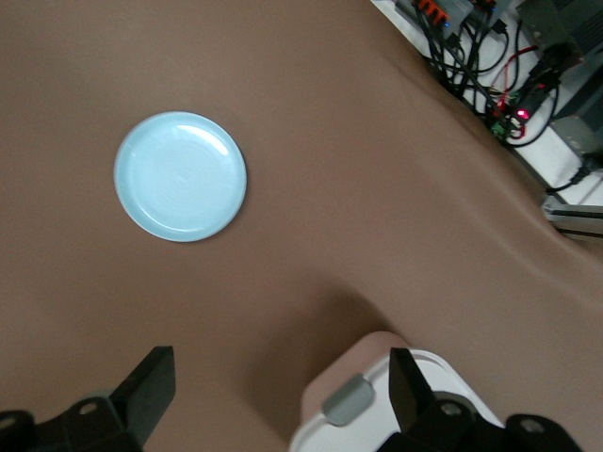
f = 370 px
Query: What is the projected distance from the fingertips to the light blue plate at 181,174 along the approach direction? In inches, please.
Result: 15.1
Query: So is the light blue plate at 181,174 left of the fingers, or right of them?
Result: left
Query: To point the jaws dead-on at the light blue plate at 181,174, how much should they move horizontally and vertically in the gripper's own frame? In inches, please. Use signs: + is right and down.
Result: (-6.8, -4.4)
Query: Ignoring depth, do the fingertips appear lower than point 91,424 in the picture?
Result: no
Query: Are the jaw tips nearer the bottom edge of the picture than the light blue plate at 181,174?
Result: yes
